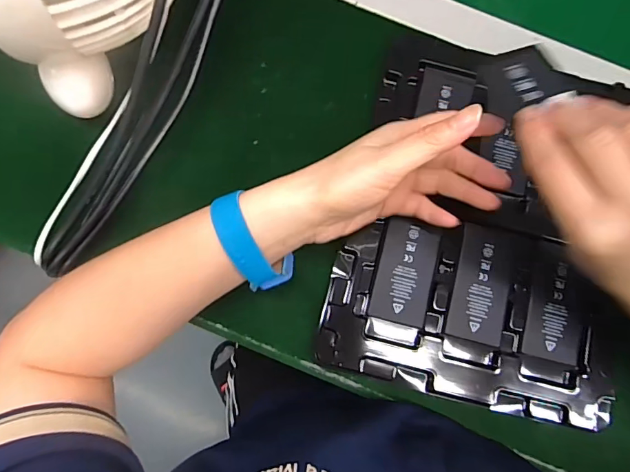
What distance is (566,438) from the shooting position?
13.48 inches

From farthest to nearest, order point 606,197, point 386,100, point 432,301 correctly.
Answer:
point 386,100 → point 432,301 → point 606,197

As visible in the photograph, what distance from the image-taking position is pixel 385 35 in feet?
1.246

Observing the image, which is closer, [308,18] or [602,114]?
[602,114]

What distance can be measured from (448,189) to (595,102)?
0.342 feet

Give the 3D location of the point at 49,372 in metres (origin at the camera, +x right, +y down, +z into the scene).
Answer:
(-0.167, 0.086, 0.290)

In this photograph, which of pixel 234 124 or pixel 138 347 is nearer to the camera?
pixel 138 347

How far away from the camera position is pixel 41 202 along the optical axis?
1.125 ft

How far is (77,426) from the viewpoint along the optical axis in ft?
0.868

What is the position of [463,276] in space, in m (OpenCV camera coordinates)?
(0.113, 0.031, 0.334)

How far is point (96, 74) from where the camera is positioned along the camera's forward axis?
337mm

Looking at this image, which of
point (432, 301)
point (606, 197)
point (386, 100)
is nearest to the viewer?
point (606, 197)

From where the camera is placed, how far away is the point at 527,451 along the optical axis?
1.063 ft

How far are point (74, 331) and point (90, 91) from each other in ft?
0.565

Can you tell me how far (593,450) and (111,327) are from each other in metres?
0.365

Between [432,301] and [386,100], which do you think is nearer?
[432,301]

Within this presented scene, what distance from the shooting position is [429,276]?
1.096ft

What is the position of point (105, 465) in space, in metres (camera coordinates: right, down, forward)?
(-0.119, 0.131, 0.261)

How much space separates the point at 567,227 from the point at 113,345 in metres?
0.273

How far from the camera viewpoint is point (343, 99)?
0.374 m

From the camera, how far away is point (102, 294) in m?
0.288

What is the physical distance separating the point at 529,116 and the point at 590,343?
186 millimetres

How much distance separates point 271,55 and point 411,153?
19.7 centimetres
